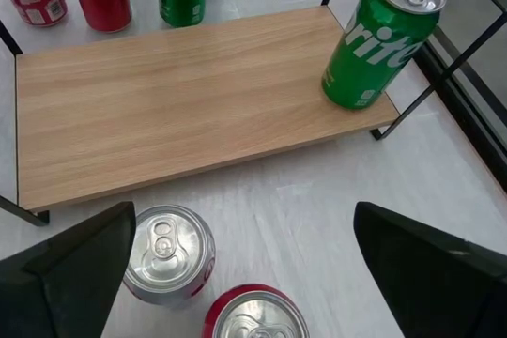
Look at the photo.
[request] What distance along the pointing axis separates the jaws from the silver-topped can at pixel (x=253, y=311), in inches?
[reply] approx. 1.6 inches
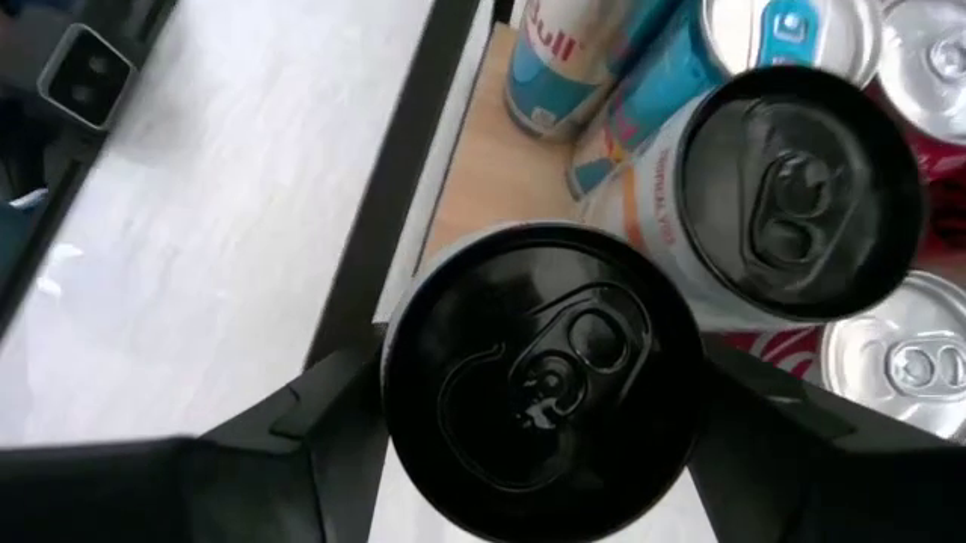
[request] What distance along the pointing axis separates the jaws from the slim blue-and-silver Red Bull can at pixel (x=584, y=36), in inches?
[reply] approx. 3.8 inches
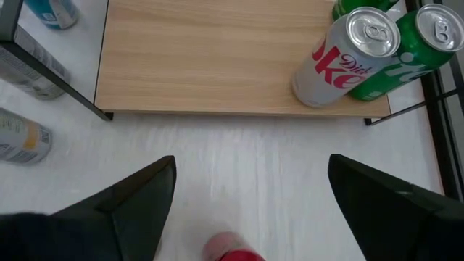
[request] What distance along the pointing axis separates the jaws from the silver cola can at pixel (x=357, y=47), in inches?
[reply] approx. 4.9 inches
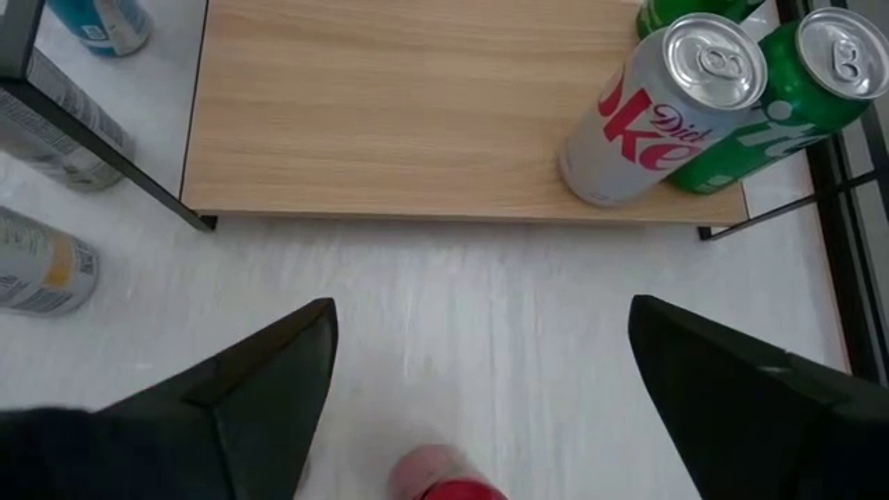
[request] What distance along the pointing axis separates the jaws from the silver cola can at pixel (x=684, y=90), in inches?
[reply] approx. 4.9 inches
